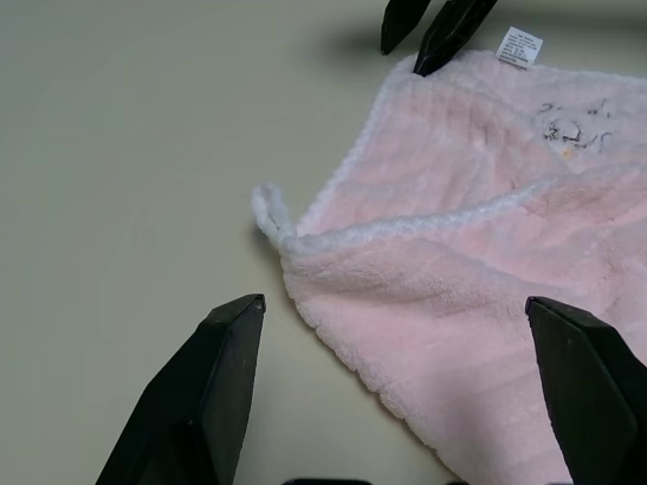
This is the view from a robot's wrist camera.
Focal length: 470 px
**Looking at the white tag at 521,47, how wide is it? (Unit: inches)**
1.0 in.

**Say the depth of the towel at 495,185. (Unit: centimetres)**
25.8 cm.

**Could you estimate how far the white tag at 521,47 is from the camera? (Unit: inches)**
12.7 in.

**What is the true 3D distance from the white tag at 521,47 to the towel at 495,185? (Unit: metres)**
0.133 m.

